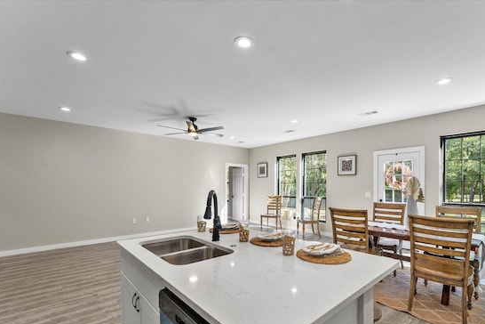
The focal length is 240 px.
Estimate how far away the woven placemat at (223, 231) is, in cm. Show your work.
Opposite edges: (208, 231), (239, 231)
Actual size ≈ 25.5 cm
Size in pixels = 239 - 208 = 31 px
Distance from the camera = focal length · actual size / size in pixels = 240 · 25.5 / 31 = 197.4 cm
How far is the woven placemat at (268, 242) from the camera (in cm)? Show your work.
Opposite edges: (249, 241), (282, 243)
Actual size ≈ 22.6 cm
Size in pixels = √((282 - 249)² + (243 - 241)²) = 33 px
Distance from the camera = focal length · actual size / size in pixels = 240 · 22.6 / 33 = 164.4 cm
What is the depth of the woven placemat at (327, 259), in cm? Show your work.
Opposite edges: (296, 256), (351, 258)
Actual size ≈ 30.4 cm
Size in pixels = √((351 - 296)² + (258 - 256)²) = 55 px
Distance from the camera = focal length · actual size / size in pixels = 240 · 30.4 / 55 = 132.7 cm
